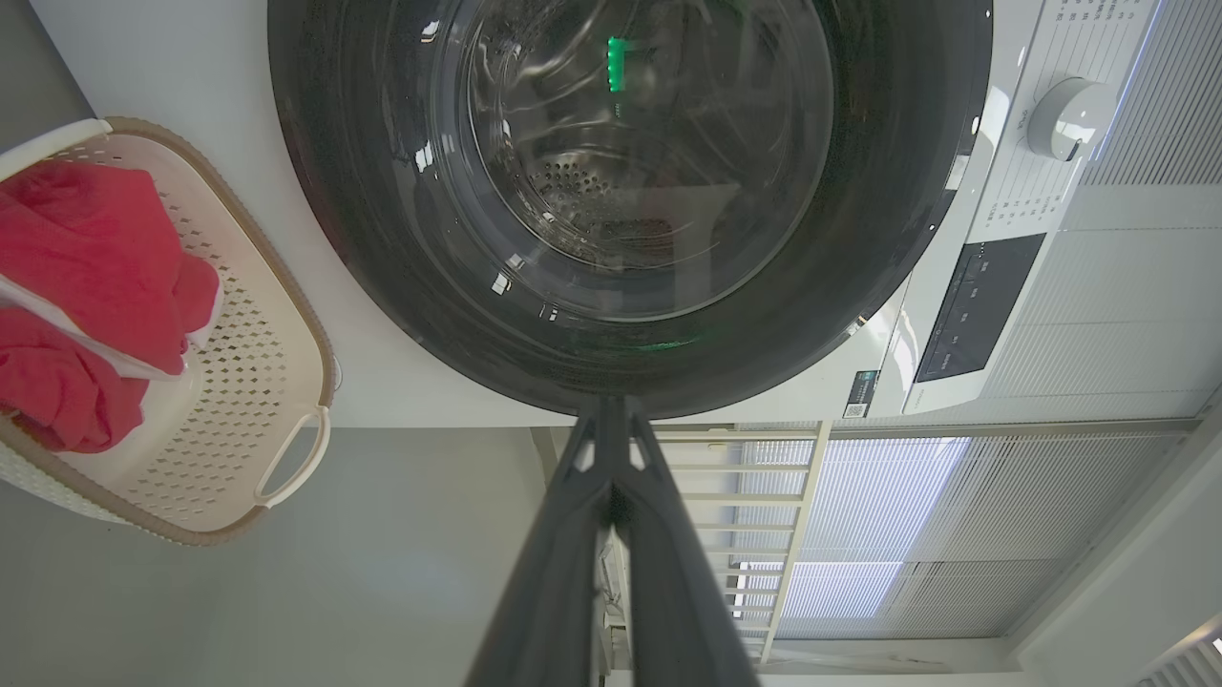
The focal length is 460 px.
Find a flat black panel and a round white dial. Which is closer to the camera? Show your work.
Flat black panel: at (979, 304), depth ~ 44.3 cm
Round white dial: at (1068, 117), depth ~ 32.9 cm
Compare the depths: 32.9 < 44.3
Closer to the camera: round white dial
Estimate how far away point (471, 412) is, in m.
0.513
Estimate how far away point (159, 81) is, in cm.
38.4
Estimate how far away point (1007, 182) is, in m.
0.375
